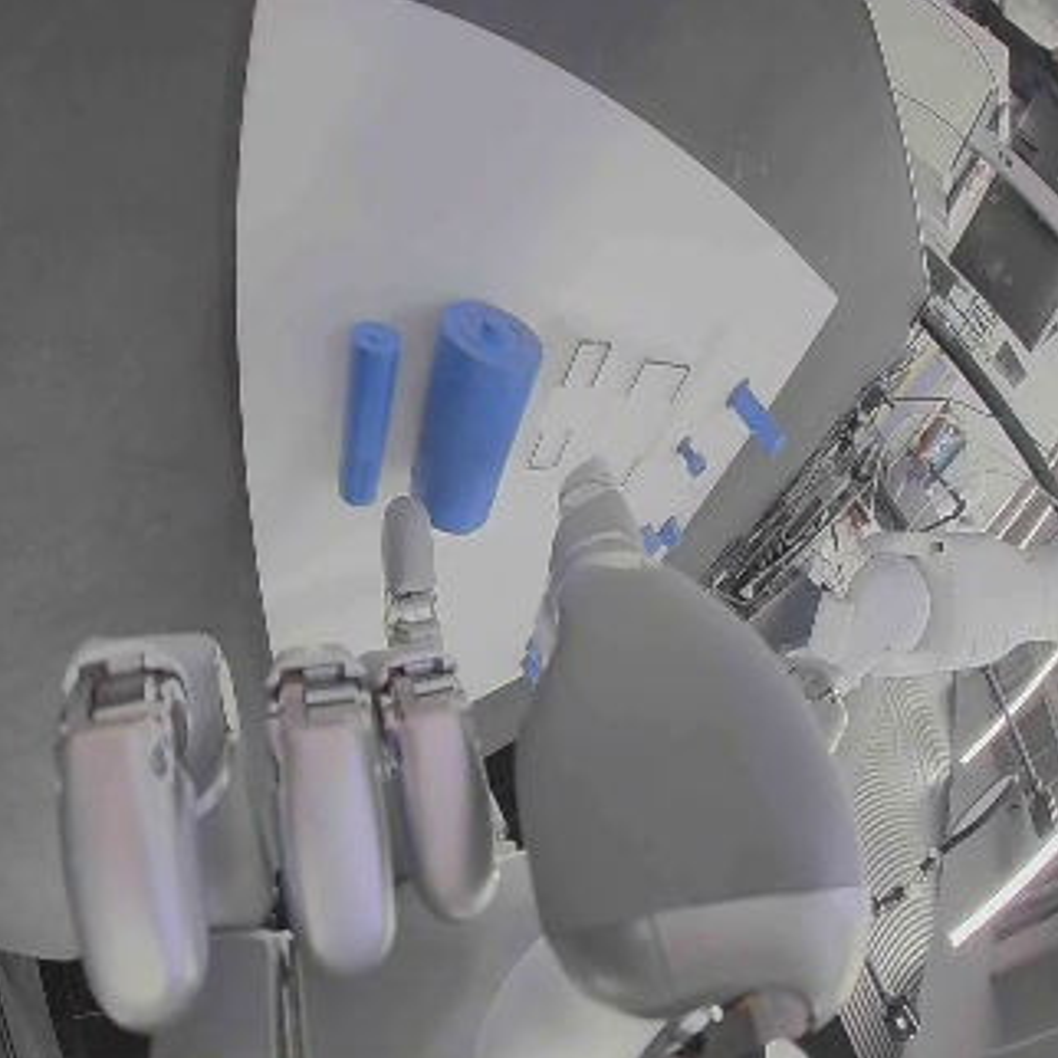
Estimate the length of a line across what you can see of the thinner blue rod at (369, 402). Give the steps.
True size ≈ 5.1 cm
Edges: (362, 505), (376, 325)
Size in the image = √((376 − 362)² + (505 − 325)²) = 181 px
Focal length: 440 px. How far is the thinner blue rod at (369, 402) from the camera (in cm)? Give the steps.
Distance from the camera = focal length × true size ÷ size in the image = 440 × 5.1 ÷ 181 = 12.4 cm
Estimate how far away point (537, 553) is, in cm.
27.5
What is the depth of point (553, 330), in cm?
15.6
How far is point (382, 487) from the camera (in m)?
0.164
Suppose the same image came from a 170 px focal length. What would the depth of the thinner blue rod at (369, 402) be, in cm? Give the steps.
Distance from the camera = focal length × true size ÷ size in the image = 170 × 5.1 ÷ 181 = 4.8 cm
